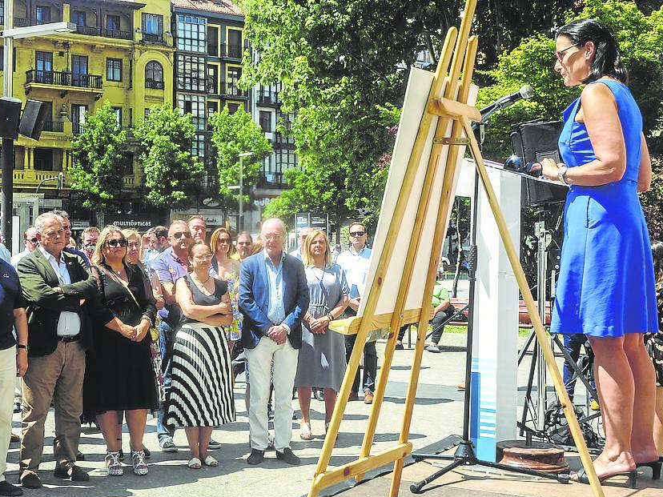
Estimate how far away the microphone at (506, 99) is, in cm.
501.6
